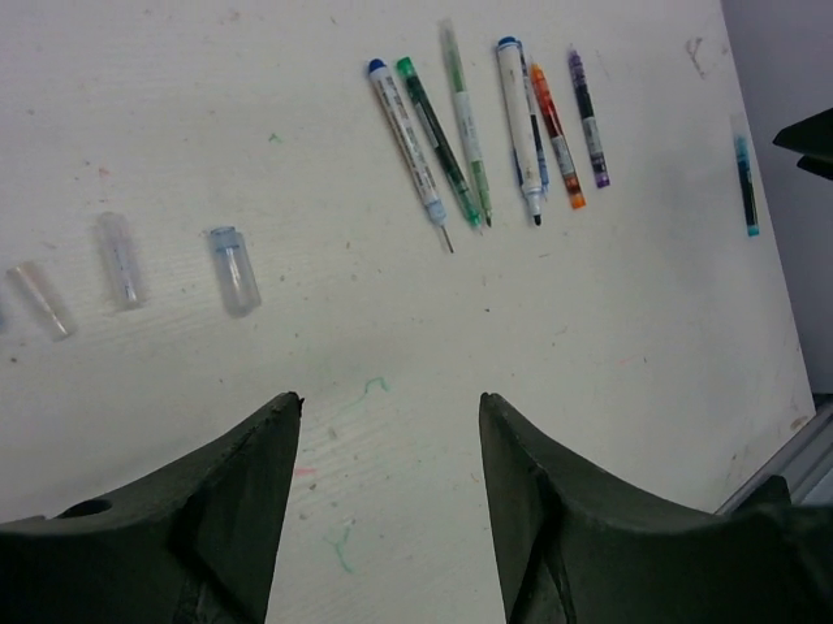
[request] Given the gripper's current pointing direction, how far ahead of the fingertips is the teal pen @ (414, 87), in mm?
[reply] 240mm
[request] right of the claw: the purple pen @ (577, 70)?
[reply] Yes
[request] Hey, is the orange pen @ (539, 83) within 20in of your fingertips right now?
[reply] Yes
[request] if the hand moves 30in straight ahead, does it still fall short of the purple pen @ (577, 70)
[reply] No
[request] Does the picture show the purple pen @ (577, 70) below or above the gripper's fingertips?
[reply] Above
